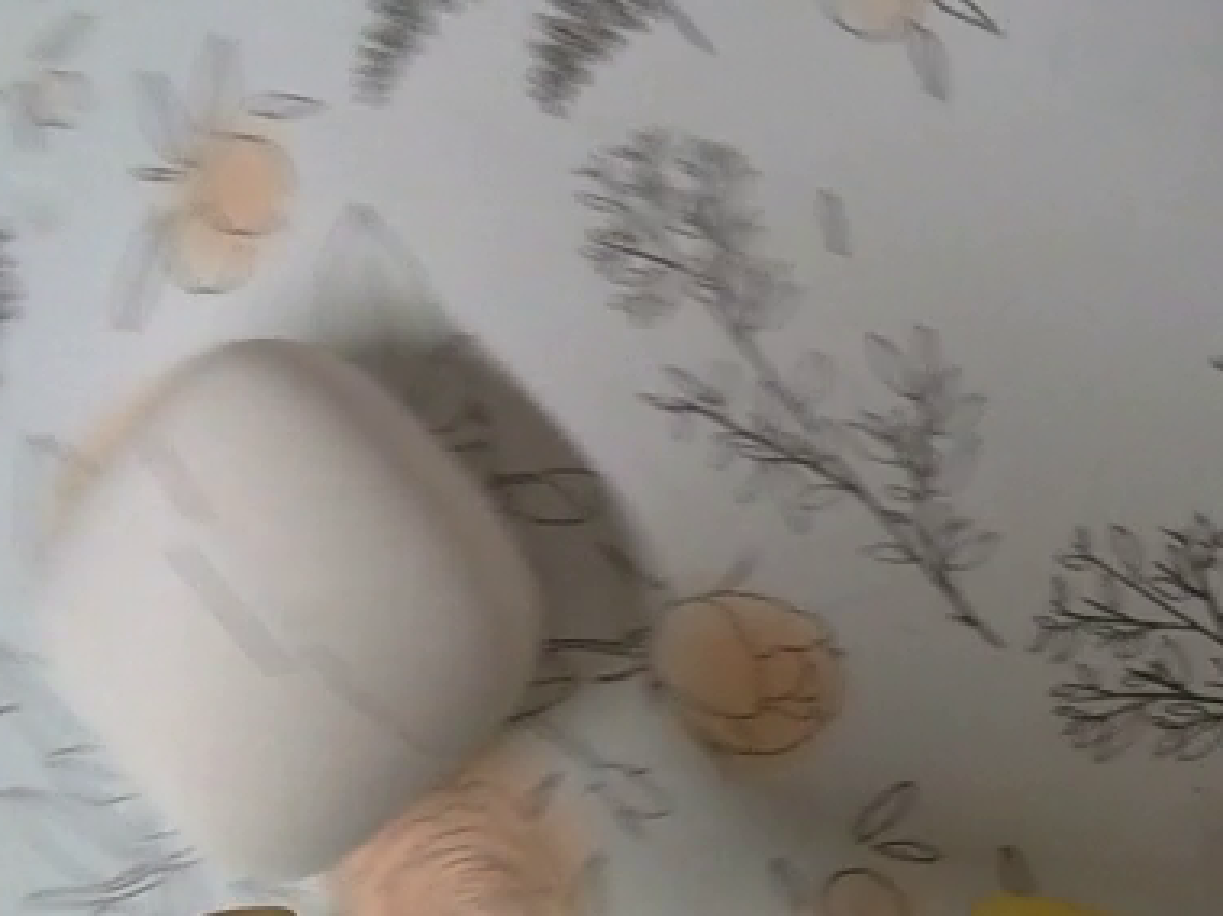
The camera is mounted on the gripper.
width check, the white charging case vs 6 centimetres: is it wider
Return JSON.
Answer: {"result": false}
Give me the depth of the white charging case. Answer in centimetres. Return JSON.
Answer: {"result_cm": 11.2}
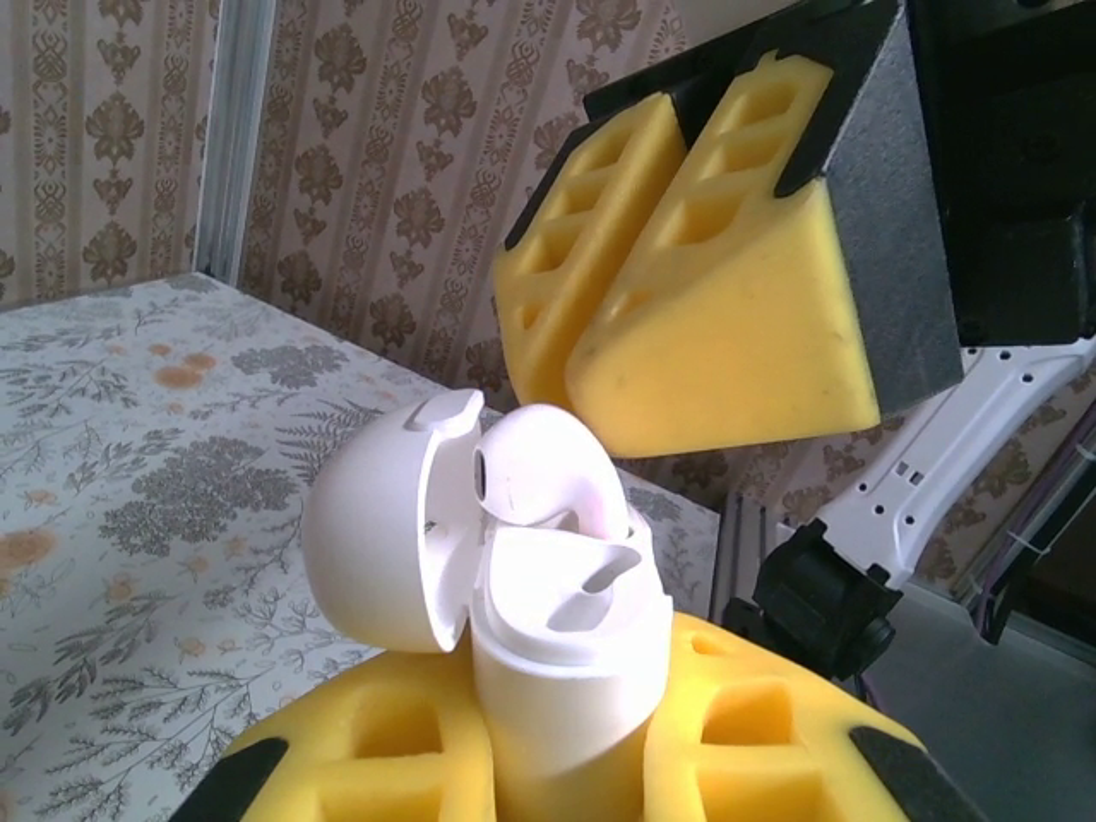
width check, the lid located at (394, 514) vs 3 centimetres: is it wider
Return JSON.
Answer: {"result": false}
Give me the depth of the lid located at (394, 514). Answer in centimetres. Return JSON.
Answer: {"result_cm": 5.9}
